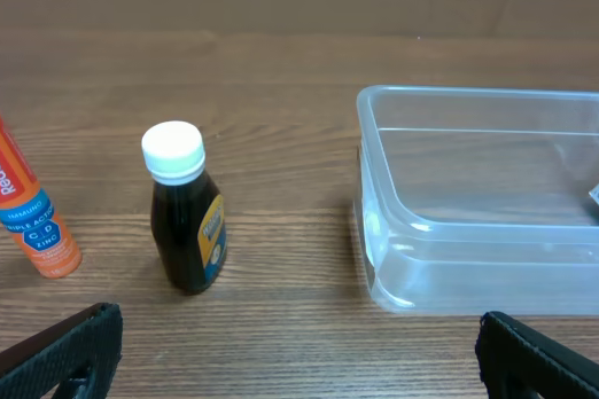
From the camera's view, which way should the gripper move to reach the white cap at column 173, row 150: left or right?
A) right
B) left
-> B
Would someone who claims the container at column 489, row 234 lies left of the image centre be mistaken?
A) yes
B) no
-> A
